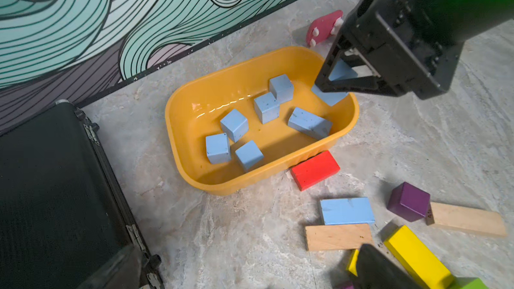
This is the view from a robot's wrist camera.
Which should a helper touch first if told to work through the objects from left to right in this photo, the blue cube at [235, 125] or the purple cube at [410, 200]?
The blue cube.
From the camera's view, is the claim 'the blue cube at [235, 125] is not right of the purple cube at [410, 200]' mistaken?
No.
If the items were numbered upward starting from the bottom of the picture, which of the purple cube at [410, 200] or the blue brick at [217, 143] gets the smaller number?
The purple cube.
